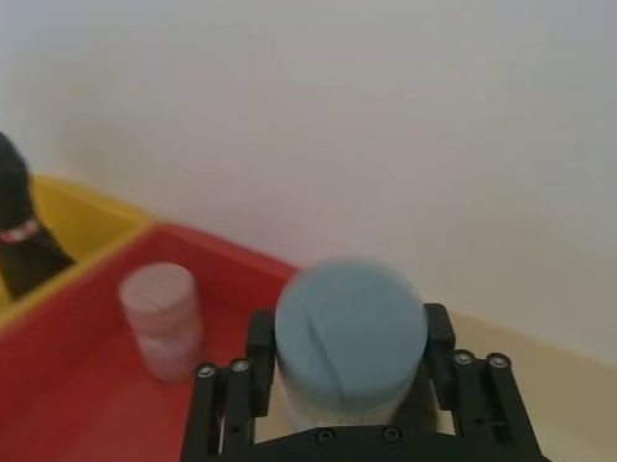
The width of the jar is 5.0 cm.
